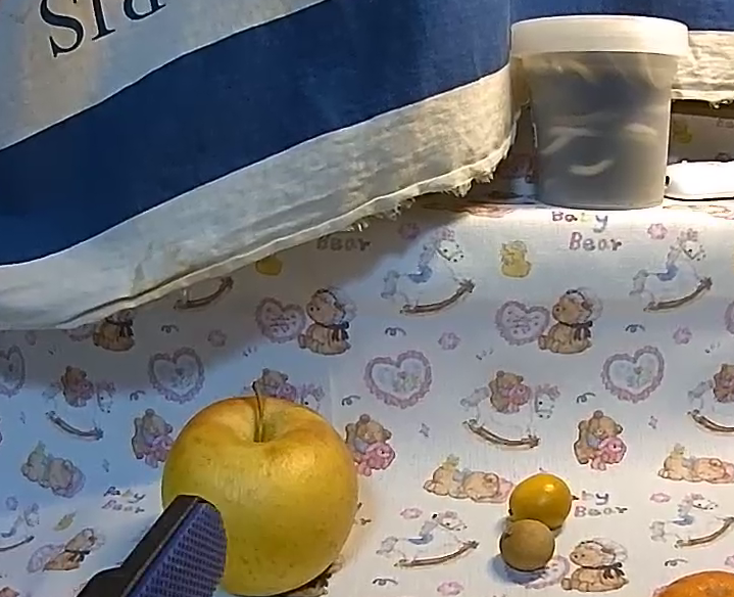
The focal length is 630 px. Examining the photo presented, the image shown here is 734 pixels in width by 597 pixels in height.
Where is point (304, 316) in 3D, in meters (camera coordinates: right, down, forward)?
(-0.034, 0.010, 0.340)

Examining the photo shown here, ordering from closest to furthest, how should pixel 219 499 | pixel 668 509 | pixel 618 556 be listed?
pixel 219 499 → pixel 618 556 → pixel 668 509

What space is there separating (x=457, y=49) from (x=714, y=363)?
0.223m

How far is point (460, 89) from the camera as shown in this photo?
0.284m

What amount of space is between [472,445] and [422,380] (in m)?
0.046

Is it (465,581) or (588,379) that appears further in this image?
(588,379)

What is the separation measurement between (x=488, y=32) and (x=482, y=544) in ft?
0.816

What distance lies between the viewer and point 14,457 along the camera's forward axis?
357 millimetres

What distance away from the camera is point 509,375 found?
0.334 meters

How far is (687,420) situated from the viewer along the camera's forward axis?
1.060 feet

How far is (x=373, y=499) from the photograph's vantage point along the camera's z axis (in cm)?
32.4

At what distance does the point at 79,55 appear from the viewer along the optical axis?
0.278 meters

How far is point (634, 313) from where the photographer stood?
315 millimetres

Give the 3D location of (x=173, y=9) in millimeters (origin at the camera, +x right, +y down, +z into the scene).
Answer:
(-101, -141, 279)

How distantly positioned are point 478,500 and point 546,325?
10.0 cm

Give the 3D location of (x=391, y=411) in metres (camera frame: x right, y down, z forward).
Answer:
(0.013, 0.063, 0.346)

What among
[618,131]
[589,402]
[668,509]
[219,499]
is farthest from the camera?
[589,402]

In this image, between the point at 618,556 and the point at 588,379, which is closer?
the point at 618,556

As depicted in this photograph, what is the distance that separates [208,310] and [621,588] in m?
0.256

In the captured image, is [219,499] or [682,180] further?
[682,180]

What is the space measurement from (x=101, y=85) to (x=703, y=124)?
1.292 feet

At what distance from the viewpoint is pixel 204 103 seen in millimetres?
285

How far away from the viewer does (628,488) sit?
0.305m
